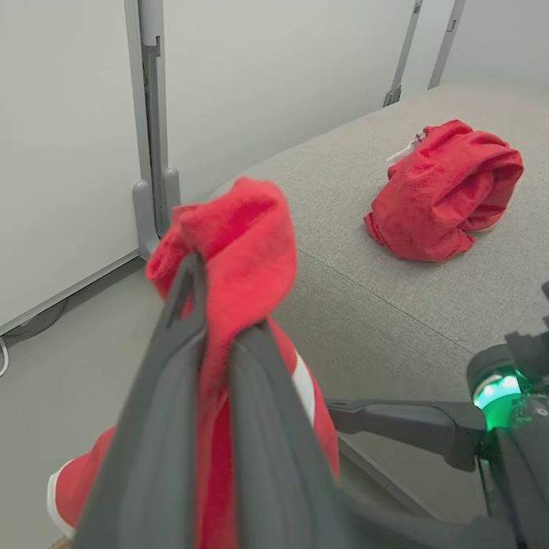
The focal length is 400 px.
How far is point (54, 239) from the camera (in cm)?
72.1
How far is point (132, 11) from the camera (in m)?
0.64
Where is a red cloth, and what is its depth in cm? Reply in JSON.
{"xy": [441, 199], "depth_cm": 39.8}
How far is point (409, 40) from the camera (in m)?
1.39
